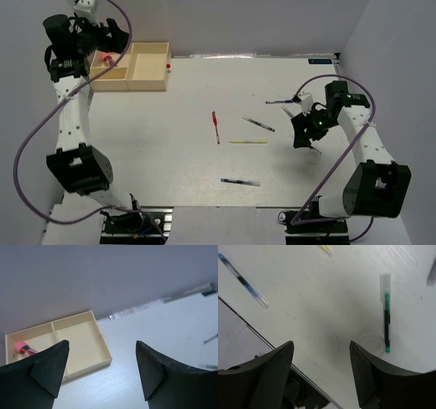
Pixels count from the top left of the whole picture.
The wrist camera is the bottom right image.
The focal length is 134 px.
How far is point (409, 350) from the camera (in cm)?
24.8
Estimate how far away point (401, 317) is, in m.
0.230
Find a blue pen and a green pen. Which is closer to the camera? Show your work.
Blue pen: at (244, 282), depth ≈ 28.5 cm
Green pen: at (386, 324), depth ≈ 23.7 cm
Comparison: 23.7 < 28.5
Answer: green pen
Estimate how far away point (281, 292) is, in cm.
27.3
